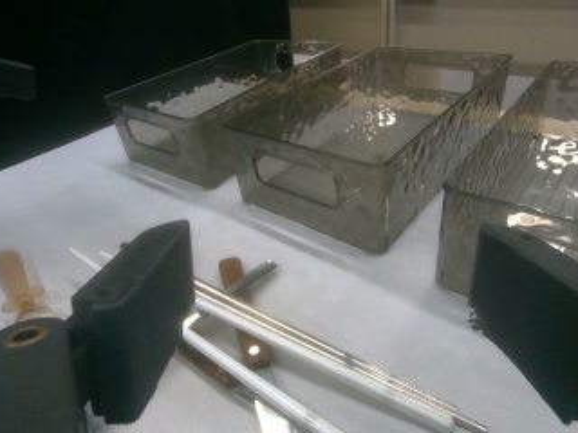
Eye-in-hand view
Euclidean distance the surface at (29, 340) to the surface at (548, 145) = 44.6 cm.
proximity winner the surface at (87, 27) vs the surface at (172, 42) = The surface at (87, 27).
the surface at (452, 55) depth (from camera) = 42.3 cm.
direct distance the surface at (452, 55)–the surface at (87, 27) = 57.3 cm.
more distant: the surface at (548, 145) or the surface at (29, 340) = The surface at (548, 145).
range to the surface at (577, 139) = 38.2 cm.
